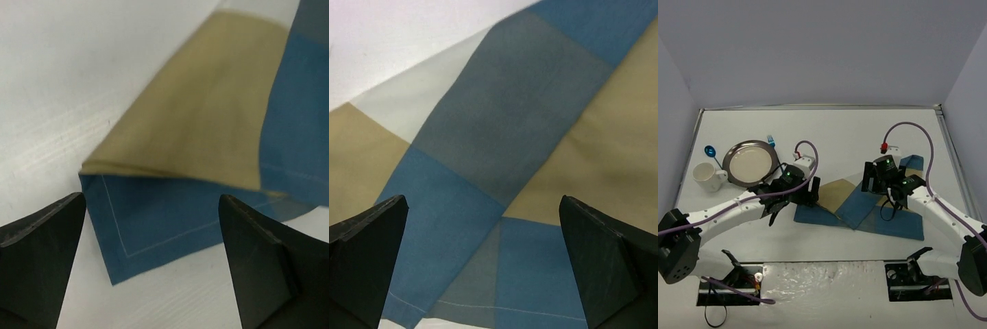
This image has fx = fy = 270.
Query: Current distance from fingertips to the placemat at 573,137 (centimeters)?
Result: 11.1 cm.
